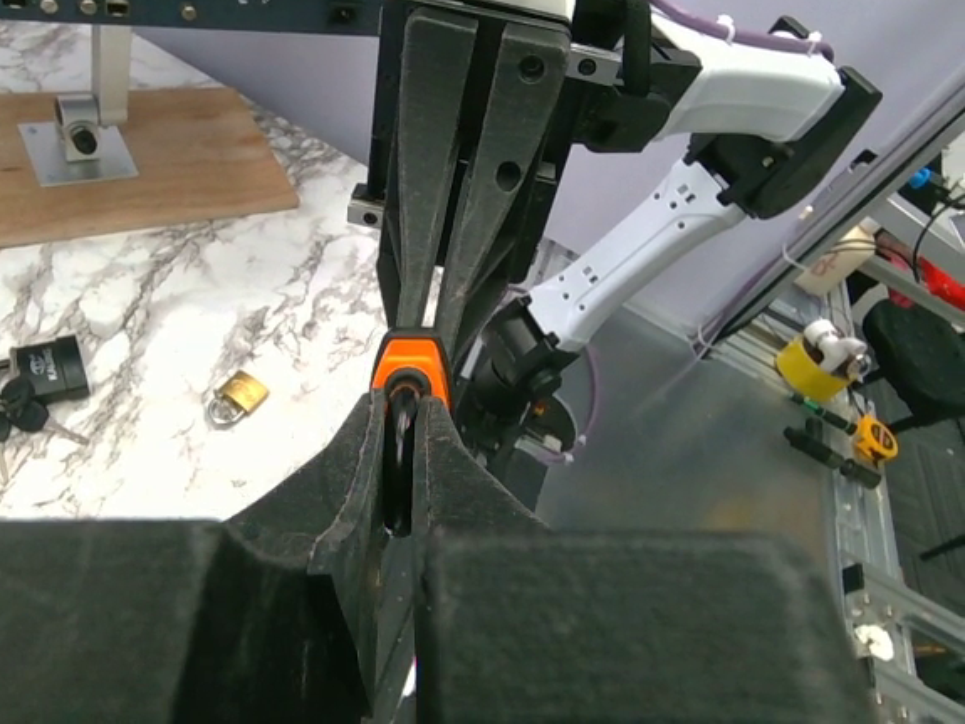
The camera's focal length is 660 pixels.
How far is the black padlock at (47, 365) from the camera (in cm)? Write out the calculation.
Physical size ≈ 5.3 cm
Opposite edges: (42, 343), (55, 401)
Size in the image = √((55 − 42)² + (401 − 343)²) = 59 px
Depth = focal length × physical size ÷ size in the image = 660 × 5.3 ÷ 59 = 59.3 cm
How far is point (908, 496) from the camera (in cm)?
215.3
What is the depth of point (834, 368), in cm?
90.9
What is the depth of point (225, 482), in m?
0.58
